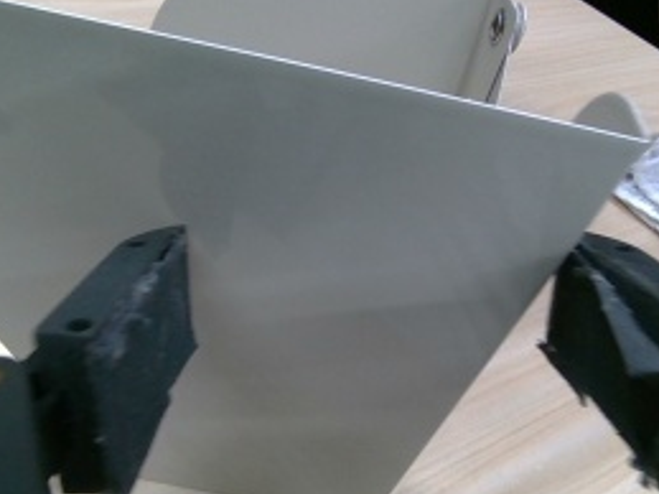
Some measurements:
Query: Give me the depth of the surface at column 97, row 441. Tell me briefly.
Result: The surface at column 97, row 441 sits about 0.067 m away.
Query: Depth estimate for the surface at column 146, row 273, please. Tell me briefly.
Result: Roughly 0.081 m.
Query: Estimate the camera's range to the surface at column 240, row 373. Tell me briefly.
Result: It's 0.137 m away.
Query: Depth check: which is nearer the camera, the surface at column 515, row 85 or the surface at column 477, row 283? Tell me briefly.
Result: That would be the surface at column 477, row 283.
Query: Measure the surface at column 97, row 441 to the surface at column 298, row 266, straight line. Tell me briefly.
Result: Estimated: 0.044 m.
Query: From where this photo was taken, how far away is the surface at column 298, row 266? Tell me briefly.
Result: Close to 0.098 m.
Query: How far off is the surface at column 606, row 179 from whoever took this picture? Tell me briefly.
Result: The depth is 0.080 m.
Query: Calculate the distance from the surface at column 240, row 373 to the surface at column 477, row 283. Tell me briefly.
Result: About 0.067 m.
